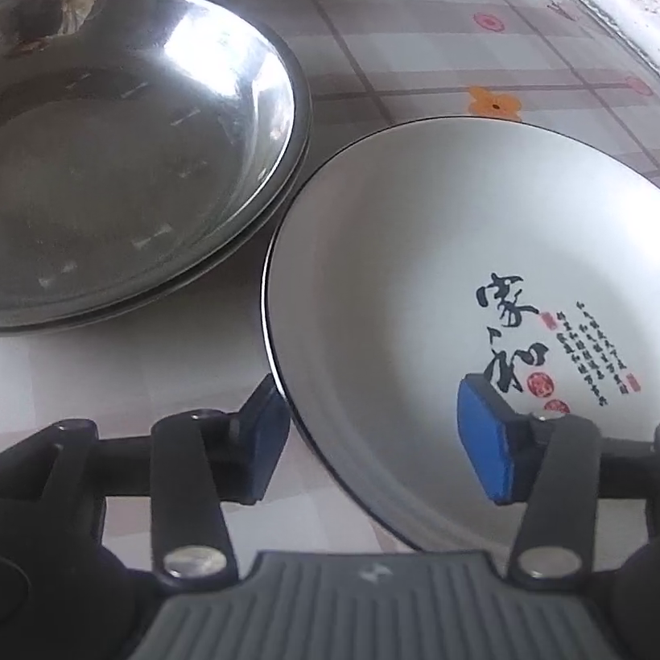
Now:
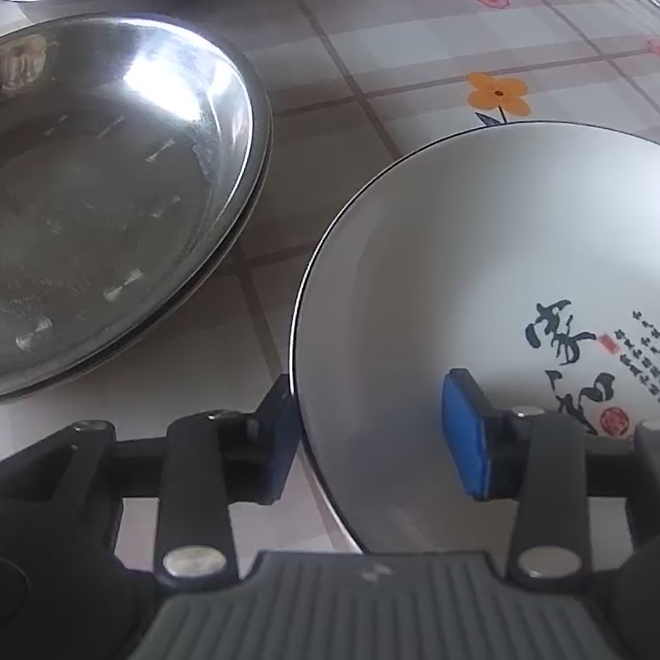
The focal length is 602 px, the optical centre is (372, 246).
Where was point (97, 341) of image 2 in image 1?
[154, 275]
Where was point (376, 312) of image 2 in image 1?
[406, 277]
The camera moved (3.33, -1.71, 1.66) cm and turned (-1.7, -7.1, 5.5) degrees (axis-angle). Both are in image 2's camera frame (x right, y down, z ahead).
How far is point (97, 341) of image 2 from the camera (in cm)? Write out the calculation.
In image 1: (154, 275)
Lens distortion: too large to triangulate
Depth ~ 14.4 cm
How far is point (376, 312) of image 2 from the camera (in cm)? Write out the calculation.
In image 1: (406, 277)
Lens distortion: small
Without the rotation = (406, 277) rotated by (1.7, 7.1, -5.5) degrees = (484, 252)
Disparity in x = 484 - 376 = 108 px
Pixels from centre = 484 - 372 = 112 px
Depth = (focal length * move right - pixels from centre * move ahead) / disparity = (602 * 3.33 - 112 * 1.66) / 108 = (2004.66 - 185.92) / 108 = 1818.74 / 108 = 16.8 cm
